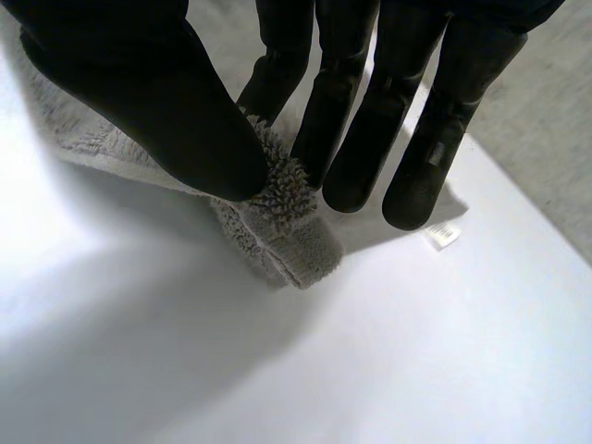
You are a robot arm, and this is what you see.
Question: Does point column 476, row 209 fall at a range of less than 350mm from the camera? Reply YES or NO.
Answer: NO.

Question: I'd like the distance from the camera to point column 586, row 292. Give it in millimeters. A rough figure will do.
Answer: Around 476mm.

Question: What is the Euclidean distance between point column 486, row 118 and point column 535, row 75 in millimeters? A rough figure will do.
Answer: Around 86mm.

